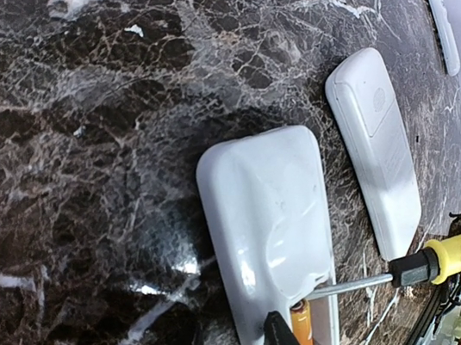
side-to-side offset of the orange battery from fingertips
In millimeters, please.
Right: 24 millimetres

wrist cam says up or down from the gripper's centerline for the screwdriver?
Up

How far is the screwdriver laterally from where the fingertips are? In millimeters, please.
Right: 82 millimetres

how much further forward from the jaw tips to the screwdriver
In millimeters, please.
7 millimetres

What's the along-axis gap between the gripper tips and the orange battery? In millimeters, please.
5 millimetres

